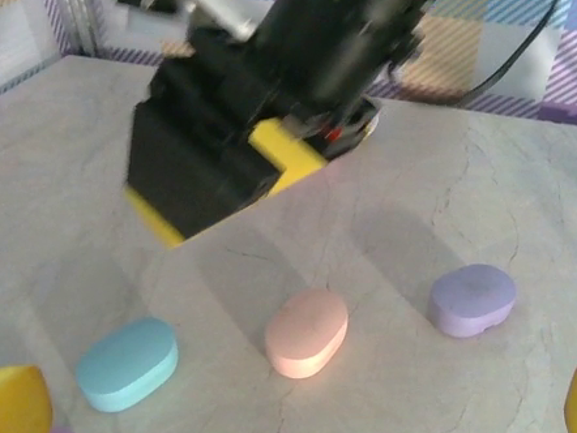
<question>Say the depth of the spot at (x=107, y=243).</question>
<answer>Around 41.2 centimeters</answer>
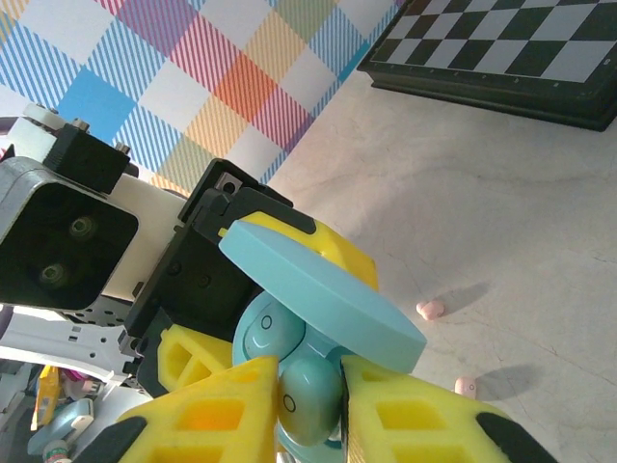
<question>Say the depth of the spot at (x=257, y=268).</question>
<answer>Around 8.4 centimeters</answer>
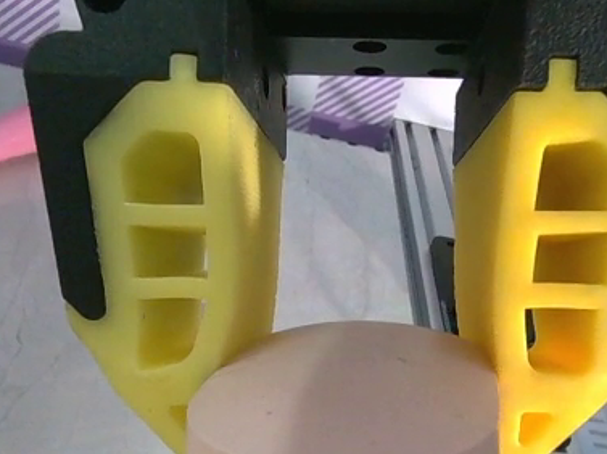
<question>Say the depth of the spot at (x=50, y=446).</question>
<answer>Around 32.0 centimeters</answer>
